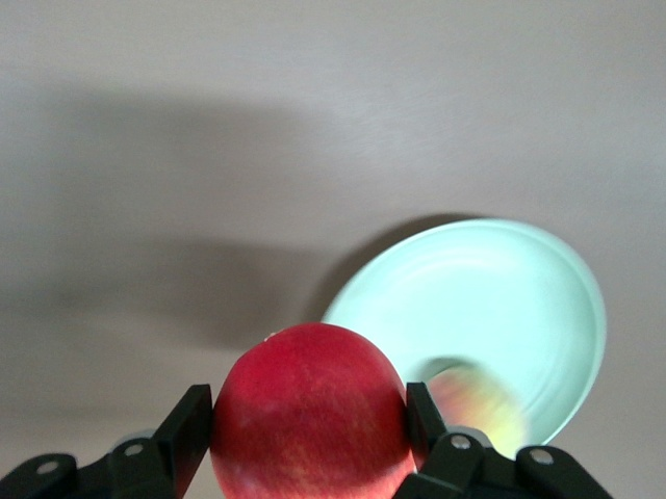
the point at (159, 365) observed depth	287mm
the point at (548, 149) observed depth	277mm
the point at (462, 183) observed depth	276mm
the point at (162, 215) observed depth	258mm
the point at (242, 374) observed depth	144mm
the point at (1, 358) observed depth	272mm
